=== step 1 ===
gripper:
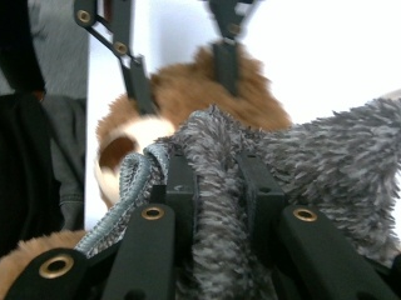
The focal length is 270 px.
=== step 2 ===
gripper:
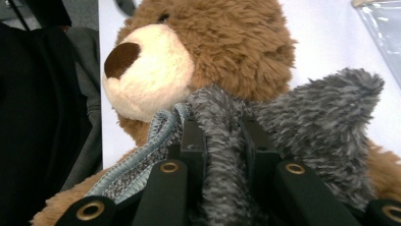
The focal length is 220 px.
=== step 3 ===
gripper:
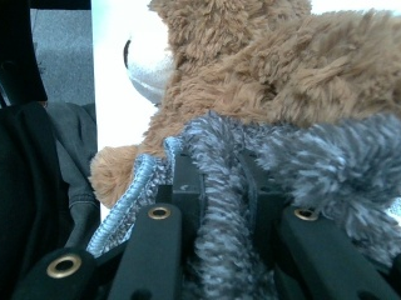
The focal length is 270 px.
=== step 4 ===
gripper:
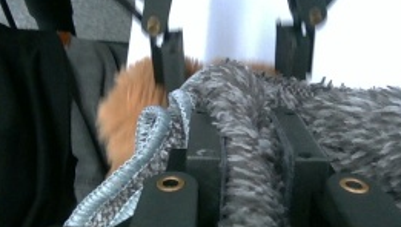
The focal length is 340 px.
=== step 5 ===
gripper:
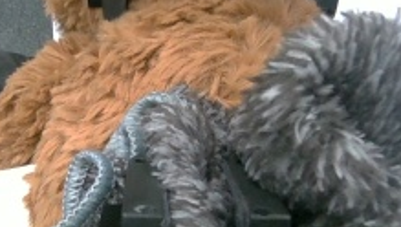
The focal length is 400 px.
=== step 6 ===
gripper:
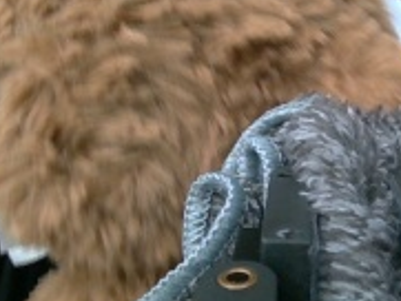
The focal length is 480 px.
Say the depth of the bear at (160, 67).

Around 0.148 m.

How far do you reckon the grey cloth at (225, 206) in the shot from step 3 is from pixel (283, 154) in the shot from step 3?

I get 0.025 m.

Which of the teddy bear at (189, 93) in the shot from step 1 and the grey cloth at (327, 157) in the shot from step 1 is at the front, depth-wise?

It looks like the grey cloth is nearer.

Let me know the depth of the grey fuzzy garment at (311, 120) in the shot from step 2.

The camera is 0.093 m from the grey fuzzy garment at (311, 120) in the shot from step 2.

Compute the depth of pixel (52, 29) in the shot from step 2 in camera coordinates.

Pixel (52, 29) in the shot from step 2 sits about 0.367 m away.

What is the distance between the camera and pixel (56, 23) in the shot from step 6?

It's 0.144 m away.

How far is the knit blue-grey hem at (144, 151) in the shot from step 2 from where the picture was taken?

Estimated at 0.100 m.

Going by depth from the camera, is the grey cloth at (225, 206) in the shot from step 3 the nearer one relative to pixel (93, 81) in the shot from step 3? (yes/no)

yes

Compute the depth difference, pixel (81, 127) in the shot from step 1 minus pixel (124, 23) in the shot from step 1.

Pixel (81, 127) in the shot from step 1 sits 0.234 m further back.

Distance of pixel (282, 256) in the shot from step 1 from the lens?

0.069 m, roughly.

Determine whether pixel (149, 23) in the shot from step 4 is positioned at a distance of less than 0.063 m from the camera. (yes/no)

no

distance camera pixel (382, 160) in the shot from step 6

0.114 m or so.

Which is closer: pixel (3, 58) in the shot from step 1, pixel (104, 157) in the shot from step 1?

Pixel (104, 157) in the shot from step 1 is in front.

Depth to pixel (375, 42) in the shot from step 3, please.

Pixel (375, 42) in the shot from step 3 sits about 0.089 m away.

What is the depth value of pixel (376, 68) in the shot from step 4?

About 0.266 m from the camera.

